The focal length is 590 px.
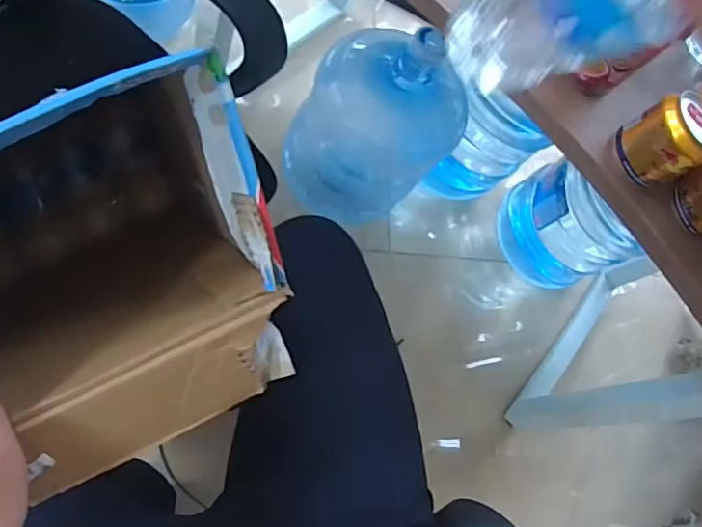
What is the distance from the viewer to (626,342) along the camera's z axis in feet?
5.163

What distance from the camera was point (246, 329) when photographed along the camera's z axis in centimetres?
40.3

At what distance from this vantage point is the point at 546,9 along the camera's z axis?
26.4 cm

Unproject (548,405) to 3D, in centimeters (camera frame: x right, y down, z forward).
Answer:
(44.3, 30.9, 124.1)

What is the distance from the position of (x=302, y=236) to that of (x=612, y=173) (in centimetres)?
34.2

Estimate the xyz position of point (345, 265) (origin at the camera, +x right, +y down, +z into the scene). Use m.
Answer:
(-0.006, 0.002, 0.668)

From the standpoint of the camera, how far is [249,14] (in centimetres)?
65.5

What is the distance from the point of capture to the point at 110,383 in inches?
14.26

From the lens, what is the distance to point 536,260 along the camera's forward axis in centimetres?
127.2

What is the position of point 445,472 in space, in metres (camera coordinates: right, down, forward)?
(0.206, 0.442, 1.200)

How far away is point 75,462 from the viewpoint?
1.217ft

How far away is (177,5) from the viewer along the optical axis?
1.078 metres

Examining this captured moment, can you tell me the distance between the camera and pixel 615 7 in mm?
237
